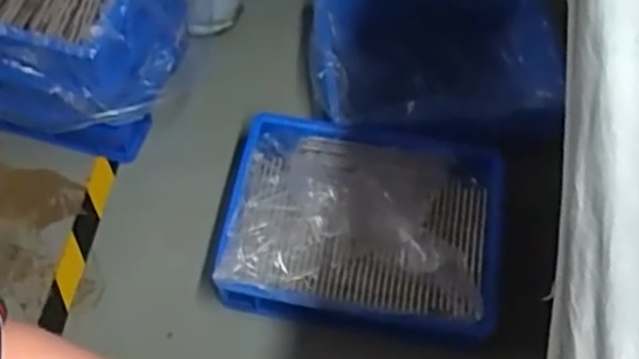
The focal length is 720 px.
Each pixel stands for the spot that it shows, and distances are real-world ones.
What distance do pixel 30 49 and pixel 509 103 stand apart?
69.6cm

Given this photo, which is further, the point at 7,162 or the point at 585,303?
the point at 7,162

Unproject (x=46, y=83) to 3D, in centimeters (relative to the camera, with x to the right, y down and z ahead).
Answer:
(-37.5, -13.3, 96.8)

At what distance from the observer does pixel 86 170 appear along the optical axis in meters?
1.207

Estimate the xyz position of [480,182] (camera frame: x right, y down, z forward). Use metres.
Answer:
(0.241, 0.005, 1.087)

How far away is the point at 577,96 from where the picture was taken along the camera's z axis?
0.434 metres

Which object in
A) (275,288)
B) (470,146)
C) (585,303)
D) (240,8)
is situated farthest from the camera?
(240,8)

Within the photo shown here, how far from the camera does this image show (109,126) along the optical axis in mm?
1026

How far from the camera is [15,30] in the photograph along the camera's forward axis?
890 millimetres

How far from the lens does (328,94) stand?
3.803 feet

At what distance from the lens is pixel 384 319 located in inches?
40.21

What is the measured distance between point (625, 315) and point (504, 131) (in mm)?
779

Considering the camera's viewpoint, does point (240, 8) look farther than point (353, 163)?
Yes

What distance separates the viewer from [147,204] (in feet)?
3.719

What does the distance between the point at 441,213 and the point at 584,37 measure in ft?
2.024

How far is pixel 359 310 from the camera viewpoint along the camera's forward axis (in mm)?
1009

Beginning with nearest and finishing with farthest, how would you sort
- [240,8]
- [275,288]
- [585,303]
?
[585,303]
[275,288]
[240,8]

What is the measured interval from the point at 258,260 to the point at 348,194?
0.164 metres

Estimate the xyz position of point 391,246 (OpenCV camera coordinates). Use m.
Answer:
(0.104, 0.096, 1.041)

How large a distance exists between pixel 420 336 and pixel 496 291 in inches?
4.97

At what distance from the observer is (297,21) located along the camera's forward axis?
1.330m

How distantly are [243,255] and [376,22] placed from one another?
19.72 inches

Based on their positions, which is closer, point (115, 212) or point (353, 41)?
point (115, 212)
